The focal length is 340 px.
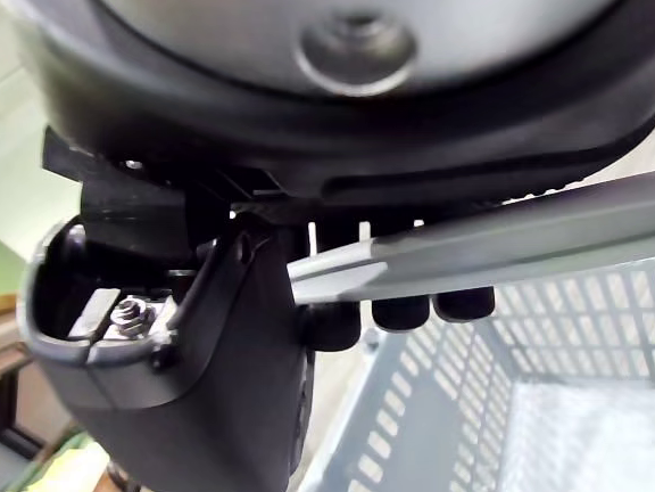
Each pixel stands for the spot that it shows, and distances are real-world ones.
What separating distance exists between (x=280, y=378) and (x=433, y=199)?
5.5cm

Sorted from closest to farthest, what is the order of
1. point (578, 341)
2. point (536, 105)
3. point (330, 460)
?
point (536, 105) → point (330, 460) → point (578, 341)

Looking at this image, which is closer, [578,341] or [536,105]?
[536,105]

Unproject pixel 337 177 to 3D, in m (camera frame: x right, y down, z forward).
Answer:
(0.002, -0.012, 0.061)

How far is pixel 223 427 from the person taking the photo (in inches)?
2.50

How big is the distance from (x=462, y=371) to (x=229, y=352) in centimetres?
24.9

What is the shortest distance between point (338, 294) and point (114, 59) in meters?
0.07

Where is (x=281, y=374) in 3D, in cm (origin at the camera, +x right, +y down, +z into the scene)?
(-1.1, 3.1, 8.3)

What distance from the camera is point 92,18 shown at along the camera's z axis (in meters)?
0.04

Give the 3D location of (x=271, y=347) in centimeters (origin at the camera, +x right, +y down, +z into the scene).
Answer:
(-1.3, 2.3, 7.7)

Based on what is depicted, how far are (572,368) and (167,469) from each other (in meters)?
0.32

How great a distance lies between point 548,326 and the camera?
0.887 feet

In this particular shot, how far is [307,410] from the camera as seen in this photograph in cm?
10.3

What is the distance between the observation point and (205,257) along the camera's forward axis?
6.1 cm

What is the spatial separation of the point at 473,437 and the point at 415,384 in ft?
0.26

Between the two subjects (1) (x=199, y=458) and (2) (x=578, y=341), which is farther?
(2) (x=578, y=341)

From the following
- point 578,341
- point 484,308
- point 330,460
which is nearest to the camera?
point 484,308

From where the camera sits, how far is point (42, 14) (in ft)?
0.14

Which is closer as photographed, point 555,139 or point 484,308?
point 555,139

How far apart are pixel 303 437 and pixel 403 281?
5.8cm

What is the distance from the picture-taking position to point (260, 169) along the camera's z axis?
0.06m

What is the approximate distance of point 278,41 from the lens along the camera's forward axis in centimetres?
4.4

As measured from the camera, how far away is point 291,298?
8.7 centimetres
